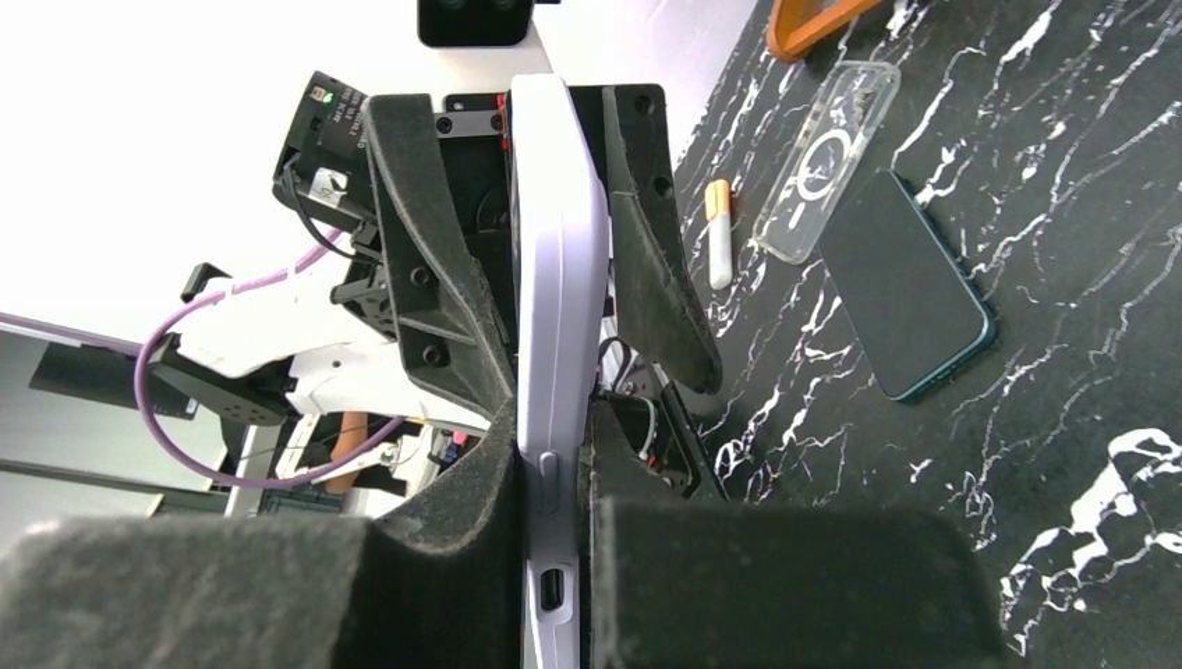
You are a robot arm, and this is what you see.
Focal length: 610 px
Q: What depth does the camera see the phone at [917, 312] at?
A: 13.3 inches
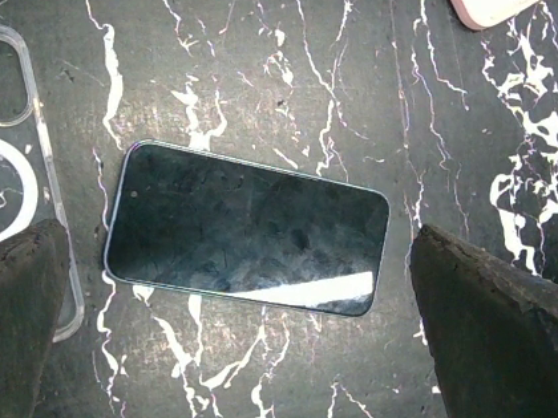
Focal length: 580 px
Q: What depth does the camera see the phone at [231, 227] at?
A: 11.5 inches
